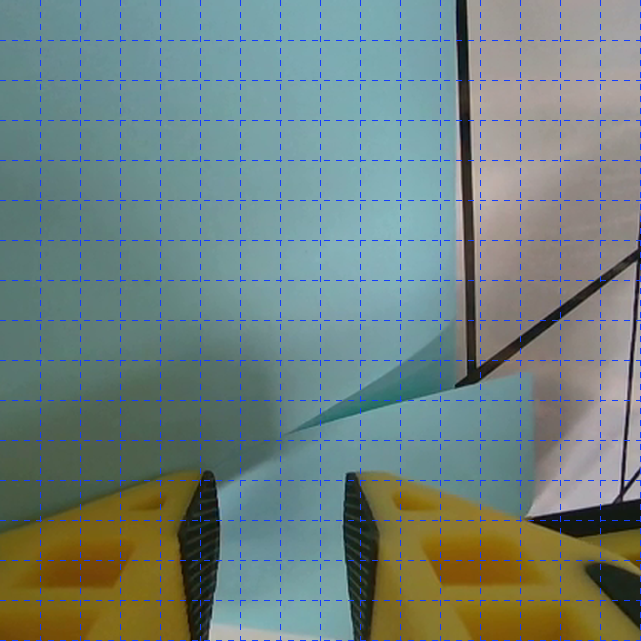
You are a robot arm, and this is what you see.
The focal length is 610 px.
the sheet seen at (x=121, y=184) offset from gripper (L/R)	left 2.0 centimetres
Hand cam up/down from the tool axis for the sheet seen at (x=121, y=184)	up
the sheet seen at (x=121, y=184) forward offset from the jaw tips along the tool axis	0.5 centimetres
